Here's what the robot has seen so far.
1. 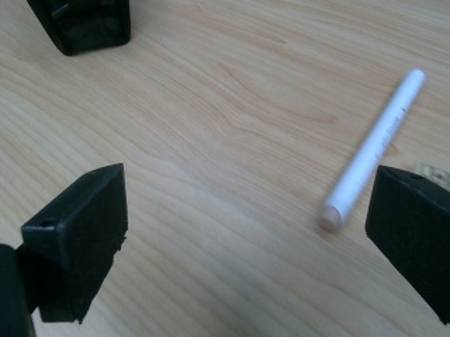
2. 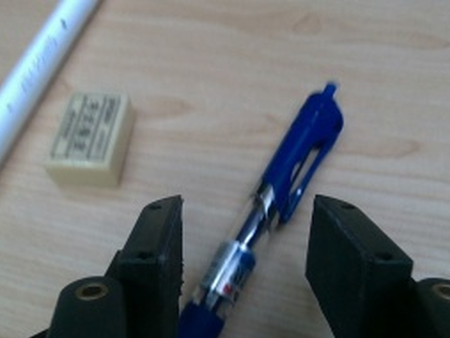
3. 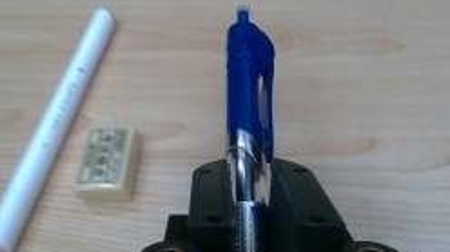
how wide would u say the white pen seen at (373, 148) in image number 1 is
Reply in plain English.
The width across the white pen seen at (373, 148) in image number 1 works out to 0.013 metres.

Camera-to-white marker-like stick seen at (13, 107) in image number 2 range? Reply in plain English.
The white marker-like stick seen at (13, 107) in image number 2 is at a depth of 0.138 metres.

